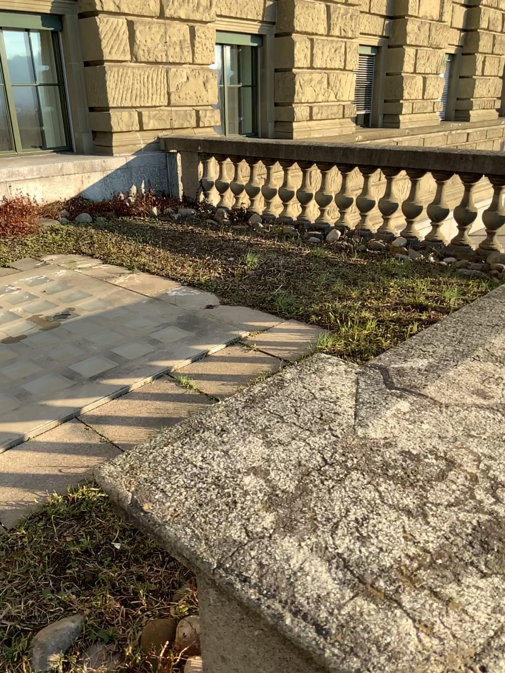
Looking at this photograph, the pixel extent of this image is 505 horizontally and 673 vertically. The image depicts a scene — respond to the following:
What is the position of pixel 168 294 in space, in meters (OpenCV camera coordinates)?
(-0.54, -0.22, 3.59)

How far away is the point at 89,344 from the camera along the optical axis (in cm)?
291

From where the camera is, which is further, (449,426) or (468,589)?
(449,426)

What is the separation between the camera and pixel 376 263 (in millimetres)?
4051

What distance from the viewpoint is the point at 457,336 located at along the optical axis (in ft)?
3.63

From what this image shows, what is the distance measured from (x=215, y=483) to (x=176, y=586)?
997mm

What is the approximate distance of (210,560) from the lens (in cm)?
63

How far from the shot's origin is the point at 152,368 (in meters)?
2.67

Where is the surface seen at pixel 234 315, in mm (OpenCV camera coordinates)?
(-102, -80, 3260)

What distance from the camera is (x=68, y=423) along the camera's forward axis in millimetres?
2287

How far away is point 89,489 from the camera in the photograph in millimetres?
1909

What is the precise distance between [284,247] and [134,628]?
3.40m

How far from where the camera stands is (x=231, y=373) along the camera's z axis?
2.60 meters

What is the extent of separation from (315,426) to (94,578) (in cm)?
108

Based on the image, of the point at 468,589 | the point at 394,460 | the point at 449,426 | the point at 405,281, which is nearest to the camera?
the point at 468,589

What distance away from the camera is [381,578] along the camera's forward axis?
0.58 m

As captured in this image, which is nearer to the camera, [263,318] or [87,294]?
[263,318]

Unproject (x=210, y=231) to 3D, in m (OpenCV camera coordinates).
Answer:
(-0.37, -0.87, 4.98)

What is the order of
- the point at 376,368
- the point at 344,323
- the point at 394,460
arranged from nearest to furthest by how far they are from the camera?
the point at 394,460, the point at 376,368, the point at 344,323

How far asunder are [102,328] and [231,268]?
49.3 inches

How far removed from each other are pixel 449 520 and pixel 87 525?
142cm

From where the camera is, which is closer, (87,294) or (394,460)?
(394,460)

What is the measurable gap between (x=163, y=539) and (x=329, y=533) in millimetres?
197
